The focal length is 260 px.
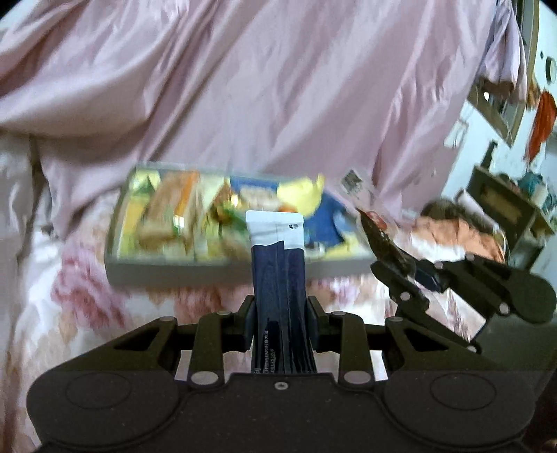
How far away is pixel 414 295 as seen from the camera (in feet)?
0.55

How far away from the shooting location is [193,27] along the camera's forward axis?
0.28m

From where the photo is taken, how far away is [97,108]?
0.22m

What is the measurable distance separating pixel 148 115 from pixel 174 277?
26.6 centimetres

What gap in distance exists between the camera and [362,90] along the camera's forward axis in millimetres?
498

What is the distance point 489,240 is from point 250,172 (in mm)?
816

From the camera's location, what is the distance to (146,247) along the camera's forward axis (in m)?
0.21

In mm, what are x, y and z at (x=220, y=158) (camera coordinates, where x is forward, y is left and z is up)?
(501, 123, 168)

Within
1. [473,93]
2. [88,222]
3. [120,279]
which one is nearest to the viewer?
[120,279]

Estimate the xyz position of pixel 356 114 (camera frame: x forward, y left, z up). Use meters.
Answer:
(0.547, -0.176, 0.299)

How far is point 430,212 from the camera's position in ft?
3.10

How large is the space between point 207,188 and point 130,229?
105 millimetres

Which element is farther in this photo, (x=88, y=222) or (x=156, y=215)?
(x=88, y=222)

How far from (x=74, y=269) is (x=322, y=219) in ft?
1.27

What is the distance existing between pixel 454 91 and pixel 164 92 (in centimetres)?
73.7

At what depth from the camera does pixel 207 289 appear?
27.2 centimetres

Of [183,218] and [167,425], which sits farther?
[183,218]

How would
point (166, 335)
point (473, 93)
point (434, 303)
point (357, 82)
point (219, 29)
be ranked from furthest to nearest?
point (473, 93)
point (357, 82)
point (434, 303)
point (219, 29)
point (166, 335)

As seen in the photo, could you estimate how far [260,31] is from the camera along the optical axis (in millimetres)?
406

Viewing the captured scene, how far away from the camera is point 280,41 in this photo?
0.42 meters

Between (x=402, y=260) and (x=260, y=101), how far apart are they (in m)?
0.43

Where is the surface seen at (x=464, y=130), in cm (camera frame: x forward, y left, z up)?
(79.2, -74.1, 44.7)

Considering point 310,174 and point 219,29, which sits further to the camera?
point 310,174
